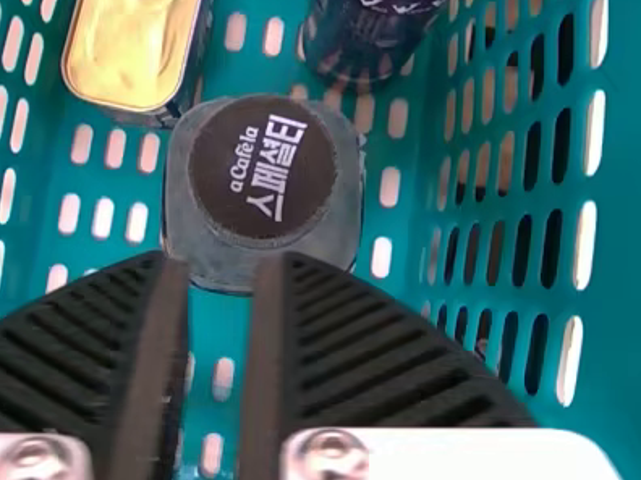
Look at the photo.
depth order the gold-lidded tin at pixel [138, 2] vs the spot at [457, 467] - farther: gold-lidded tin at pixel [138, 2]
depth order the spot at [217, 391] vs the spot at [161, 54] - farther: spot at [217, 391]
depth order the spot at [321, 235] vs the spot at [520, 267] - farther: spot at [520, 267]
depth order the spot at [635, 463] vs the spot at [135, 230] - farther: spot at [135, 230]
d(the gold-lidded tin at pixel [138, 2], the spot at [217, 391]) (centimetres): 19
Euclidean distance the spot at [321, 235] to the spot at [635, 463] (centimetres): 9
